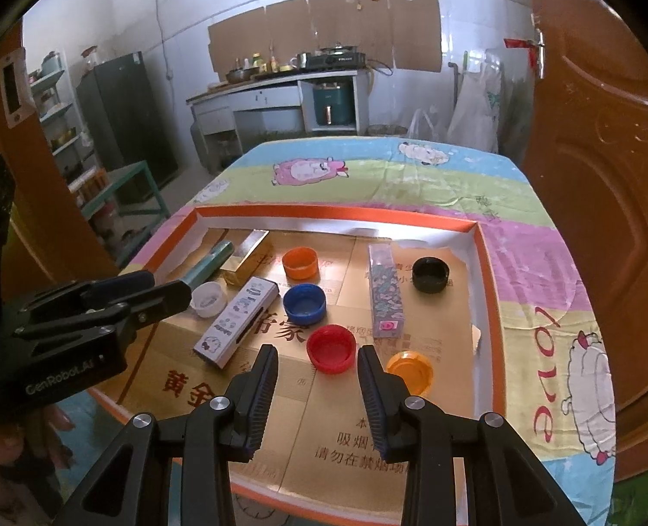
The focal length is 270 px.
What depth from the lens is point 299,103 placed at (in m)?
1.40

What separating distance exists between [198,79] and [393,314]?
2655 mm

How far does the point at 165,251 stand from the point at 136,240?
1464 mm

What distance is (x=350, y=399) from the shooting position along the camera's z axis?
14.4 cm

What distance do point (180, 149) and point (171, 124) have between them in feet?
1.02

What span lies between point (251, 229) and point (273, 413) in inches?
7.68

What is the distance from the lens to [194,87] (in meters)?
1.86

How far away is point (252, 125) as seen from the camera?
5.629ft

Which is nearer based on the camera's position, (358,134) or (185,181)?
(358,134)

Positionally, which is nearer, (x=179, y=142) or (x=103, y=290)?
(x=103, y=290)

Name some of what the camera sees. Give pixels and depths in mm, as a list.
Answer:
- tray [485, 264]: 177 mm
- red cap [330, 348]: 163 mm

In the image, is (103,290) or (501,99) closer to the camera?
(103,290)

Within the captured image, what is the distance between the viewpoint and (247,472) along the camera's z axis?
0.12 meters

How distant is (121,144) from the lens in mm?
1702

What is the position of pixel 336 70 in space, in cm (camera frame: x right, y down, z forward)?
(7.3, -104.9, 117.3)

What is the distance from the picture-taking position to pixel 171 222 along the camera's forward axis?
335mm

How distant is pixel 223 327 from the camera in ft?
0.57

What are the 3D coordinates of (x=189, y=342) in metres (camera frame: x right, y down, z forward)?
(-0.104, 0.060, 0.182)
